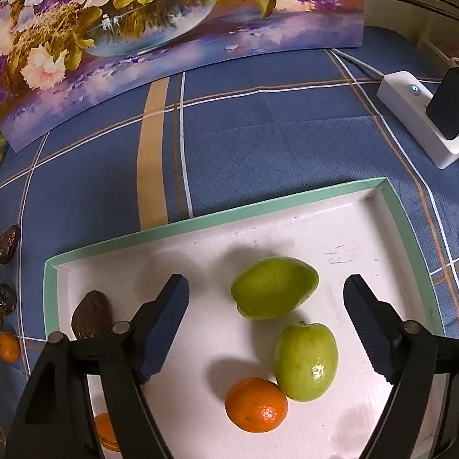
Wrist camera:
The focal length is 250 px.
**Question:** To have a horizontal scan of the image reach the green fruit near (275, 285) only after the wrinkled fruit near (92, 320), should it begin at the left or right edge?
**Answer:** Left.

**Question:** Is a small leftward camera yaw a good way to centre the tray near (351, 228)?
**Answer:** No.

**Question:** Which border of the image, right or left, is nearer to the wrinkled fruit near (92, 320)?
**Answer:** Left.

**Question:** If paint floods the photo upward from the bottom, does the citrus fruit near (255, 403) stay clear of it longer than the wrinkled fruit near (92, 320)?
**Answer:** No.

